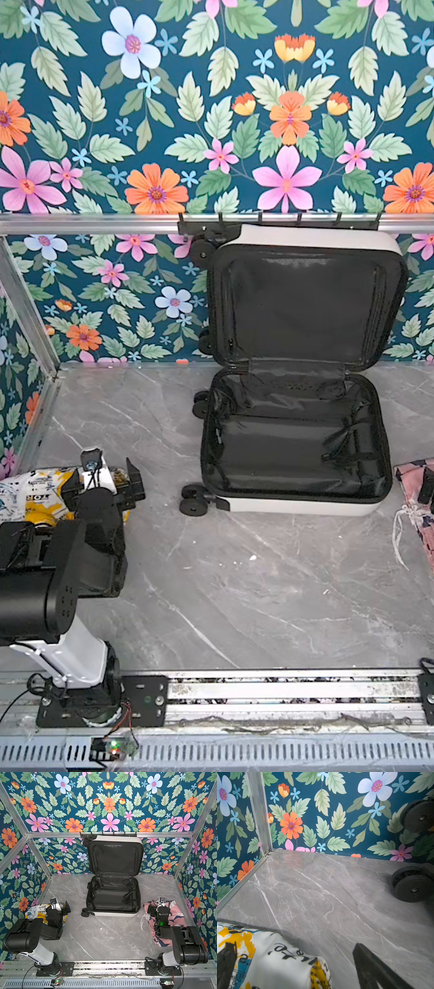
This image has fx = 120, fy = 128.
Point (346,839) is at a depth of 0.442 m.
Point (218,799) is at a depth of 0.246 m.
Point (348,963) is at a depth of 0.187 m.
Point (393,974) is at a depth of 0.073 m.
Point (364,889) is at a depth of 0.320 m.
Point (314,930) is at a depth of 0.217 m.
